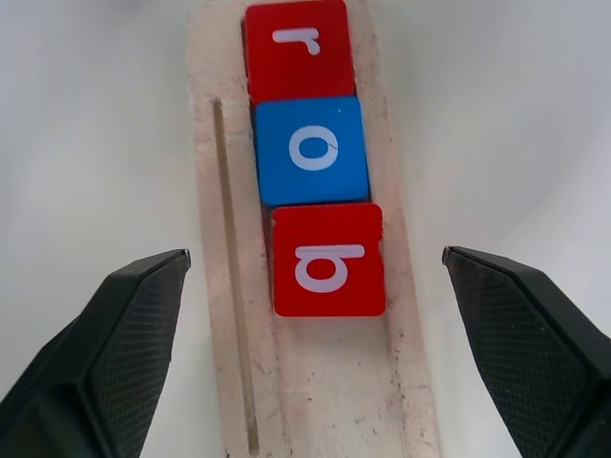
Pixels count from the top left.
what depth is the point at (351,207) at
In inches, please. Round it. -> It's about 4 in away.
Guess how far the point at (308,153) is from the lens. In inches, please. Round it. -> I'd say 4 in.
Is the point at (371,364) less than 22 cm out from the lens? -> Yes.
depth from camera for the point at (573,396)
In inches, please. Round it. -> Roughly 2 in from the viewpoint.
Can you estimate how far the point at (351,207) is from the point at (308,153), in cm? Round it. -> It comes to 2 cm.
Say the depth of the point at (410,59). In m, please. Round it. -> It's roughly 0.12 m from the lens.
